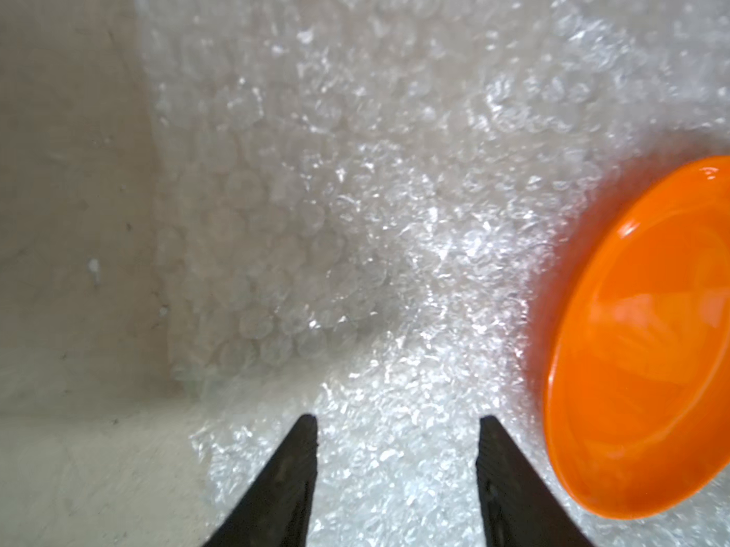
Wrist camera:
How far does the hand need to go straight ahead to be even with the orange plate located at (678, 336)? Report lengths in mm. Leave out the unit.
63

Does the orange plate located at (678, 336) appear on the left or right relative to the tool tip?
right

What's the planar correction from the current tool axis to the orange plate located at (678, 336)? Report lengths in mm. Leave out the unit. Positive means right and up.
(131, -23)

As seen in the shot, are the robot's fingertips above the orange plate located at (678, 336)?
no

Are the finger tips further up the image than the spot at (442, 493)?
yes

